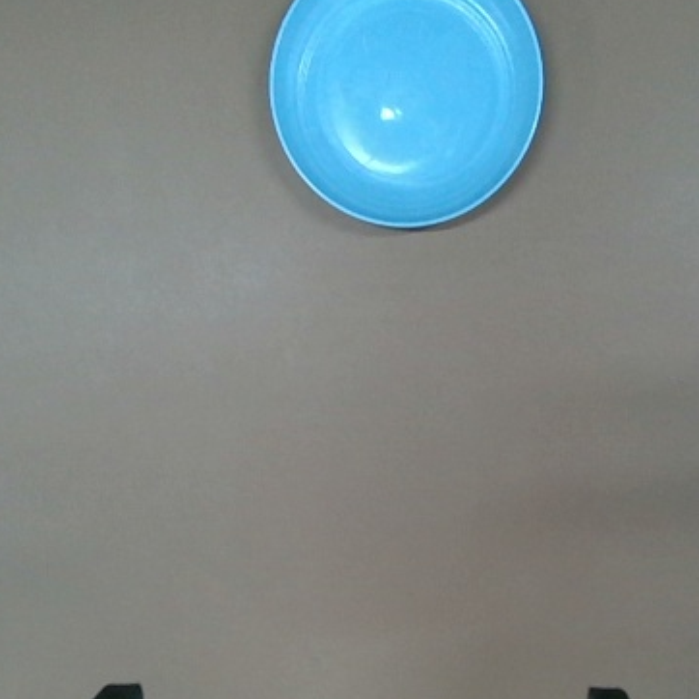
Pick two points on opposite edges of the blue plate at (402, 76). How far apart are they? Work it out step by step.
True size ≈ 19.8 cm
Edge pixels: (271, 101), (541, 101)
Size in pixels = 541 - 271 = 270 px
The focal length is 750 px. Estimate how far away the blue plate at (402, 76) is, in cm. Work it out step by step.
Distance = focal length × true size / size in pixels = 750 × 19.8 / 270 = 55.0 cm
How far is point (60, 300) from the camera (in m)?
0.599
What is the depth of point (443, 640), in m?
0.643
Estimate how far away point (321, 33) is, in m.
0.549
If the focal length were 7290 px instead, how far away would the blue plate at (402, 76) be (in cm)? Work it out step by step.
Distance = focal length × true size / size in pixels = 7290 × 19.8 / 270 = 534.6 cm
